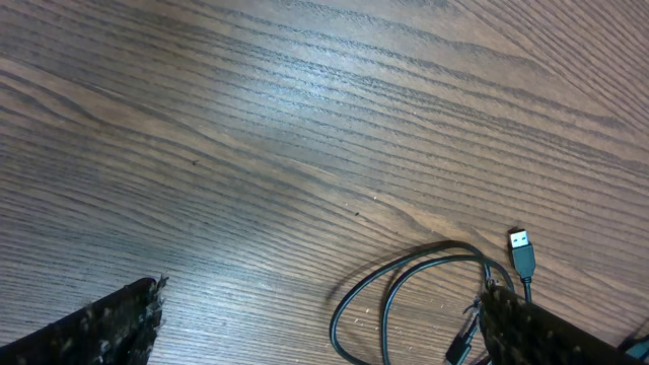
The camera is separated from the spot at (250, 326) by 21.7 centimeters.
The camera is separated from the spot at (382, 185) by 21.3 centimeters.
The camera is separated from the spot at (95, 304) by 7.3 centimeters.
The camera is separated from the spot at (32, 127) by 15.3 centimeters.
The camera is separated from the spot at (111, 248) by 17.8 centimeters.
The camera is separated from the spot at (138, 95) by 16.1 centimeters.
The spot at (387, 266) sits 23.2 centimeters from the camera.
